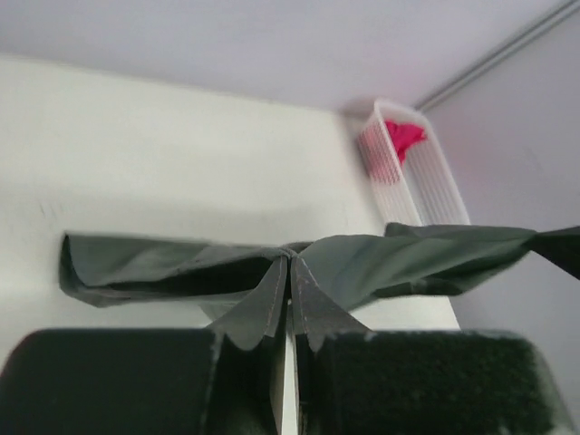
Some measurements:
how far is the spot at pixel <285, 157> from the spot at pixel <190, 413> in real life
I need it in cm. Digits only. 71.4
Is the spot at pixel <90, 282> located more distant from the camera compared to the spot at pixel <190, 413>? Answer yes or no. yes
Figure out whether the spot at pixel <285, 157> or the spot at pixel <17, 197> is nearer the camera. spot at pixel <17, 197>
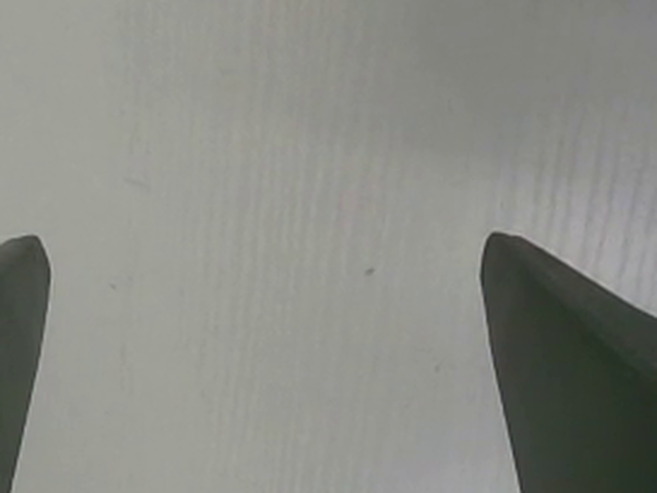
how far is the spot at pixel <10, 37> from the spot at pixel <417, 414> in real life
I need it in cm. Digits only. 18.2
Is the spot at pixel <391, 51> located more distant from the camera compared to the spot at pixel <10, 37>? Answer yes or no. no
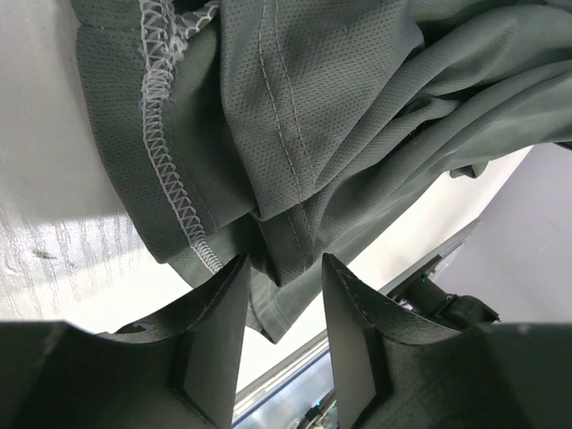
how far is the spot at pixel <206, 137> from the spot at pixel <307, 204> in real life
I need it in cm. Digits only. 4.9
Is the spot at pixel <557, 273> located more distant from the camera compared to the spot at pixel <458, 315>? Answer yes or no. yes
